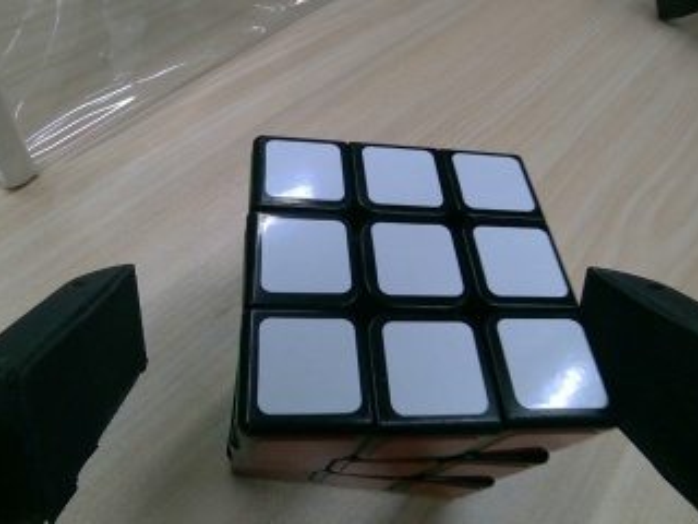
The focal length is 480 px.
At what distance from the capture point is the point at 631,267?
168 mm

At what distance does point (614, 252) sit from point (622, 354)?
10.0 cm

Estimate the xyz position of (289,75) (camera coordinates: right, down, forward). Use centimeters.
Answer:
(-2.5, -7.6, 19.1)

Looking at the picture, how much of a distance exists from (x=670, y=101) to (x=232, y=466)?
0.805ft

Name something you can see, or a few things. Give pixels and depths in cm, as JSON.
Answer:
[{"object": "wooden table", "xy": [681, 140], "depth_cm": 21.3}]

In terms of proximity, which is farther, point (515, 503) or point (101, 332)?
point (515, 503)

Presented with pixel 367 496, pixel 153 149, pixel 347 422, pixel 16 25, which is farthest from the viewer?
pixel 16 25

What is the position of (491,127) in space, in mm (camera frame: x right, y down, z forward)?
(57, -54, 196)

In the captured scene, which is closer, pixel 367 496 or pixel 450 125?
pixel 367 496

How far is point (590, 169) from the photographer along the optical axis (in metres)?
0.19

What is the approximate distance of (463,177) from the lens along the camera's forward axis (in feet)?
0.29

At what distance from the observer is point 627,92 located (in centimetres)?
22.8

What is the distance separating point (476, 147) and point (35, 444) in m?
0.17

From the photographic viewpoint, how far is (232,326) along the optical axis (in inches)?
5.09

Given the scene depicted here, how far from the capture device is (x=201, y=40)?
0.19 m

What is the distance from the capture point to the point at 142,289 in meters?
0.13

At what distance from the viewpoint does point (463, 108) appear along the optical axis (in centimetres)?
19.9

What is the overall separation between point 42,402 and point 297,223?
0.146 ft
